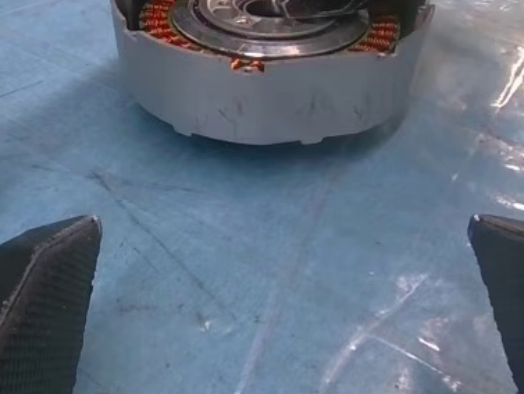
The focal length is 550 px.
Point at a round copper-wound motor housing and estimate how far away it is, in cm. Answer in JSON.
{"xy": [225, 70], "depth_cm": 13.2}
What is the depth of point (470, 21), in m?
0.228
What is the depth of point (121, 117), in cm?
17.2
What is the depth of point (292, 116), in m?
0.138
